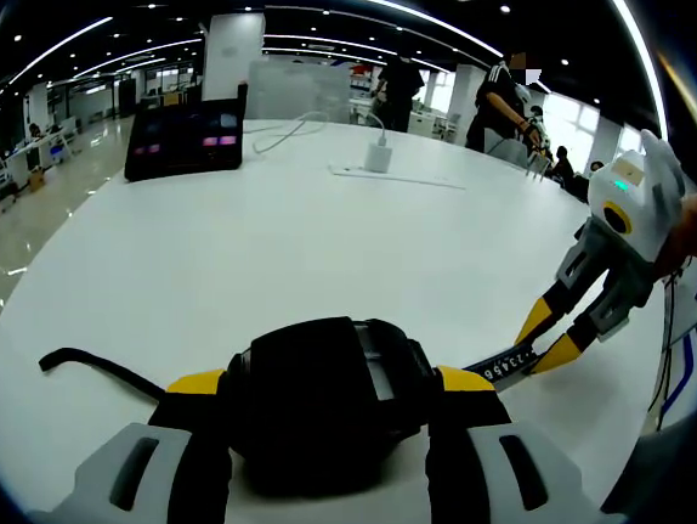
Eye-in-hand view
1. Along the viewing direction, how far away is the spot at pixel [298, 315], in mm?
189 millimetres
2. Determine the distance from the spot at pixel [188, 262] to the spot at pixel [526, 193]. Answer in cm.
91.5 centimetres
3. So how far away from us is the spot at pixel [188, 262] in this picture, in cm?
20.7 centimetres
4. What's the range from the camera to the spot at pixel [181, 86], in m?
3.324 metres
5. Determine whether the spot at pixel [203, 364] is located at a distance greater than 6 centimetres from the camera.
yes
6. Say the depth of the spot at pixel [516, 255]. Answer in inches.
12.9 inches
